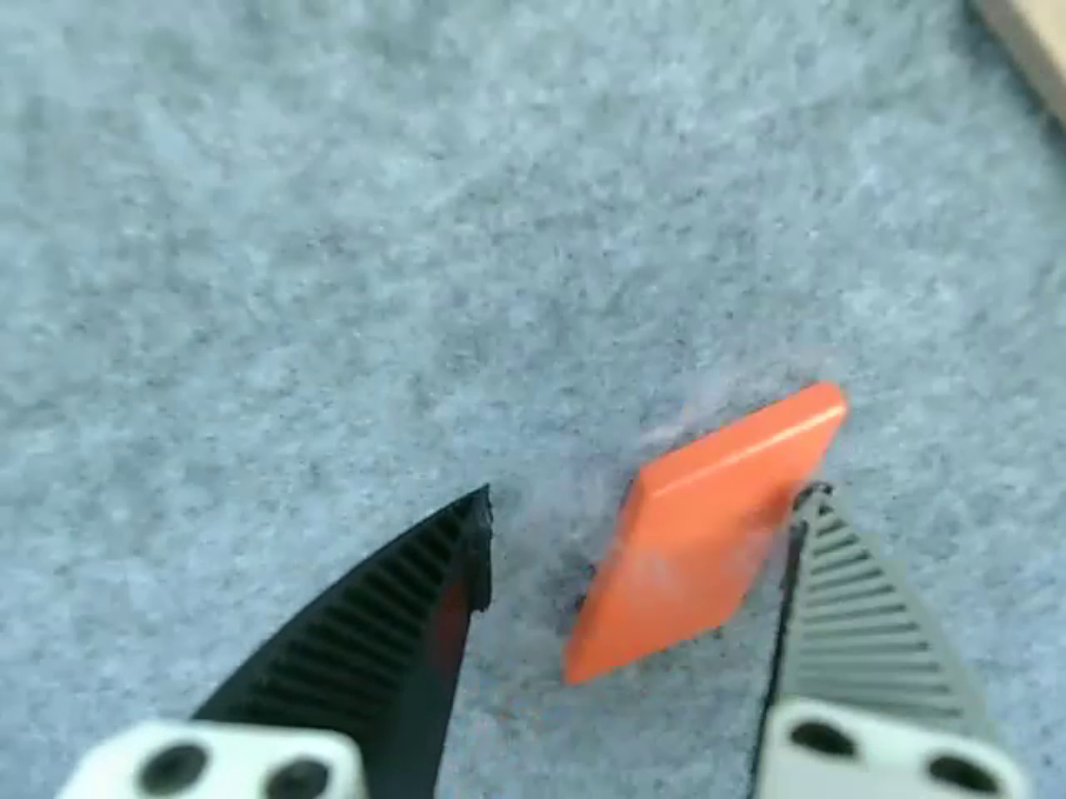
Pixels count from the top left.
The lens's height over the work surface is 10.3 centimeters.
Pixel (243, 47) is 0.0 centimeters above the work surface.
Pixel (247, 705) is 5.0 centimeters above the work surface.
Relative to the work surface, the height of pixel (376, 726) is 5.2 centimeters.
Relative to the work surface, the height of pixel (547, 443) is 0.0 centimeters.
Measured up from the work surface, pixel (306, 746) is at 5.8 centimeters.
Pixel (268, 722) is 5.2 centimeters above the work surface.
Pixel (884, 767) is 6.3 centimeters above the work surface.
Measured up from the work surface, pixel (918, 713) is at 5.6 centimeters.
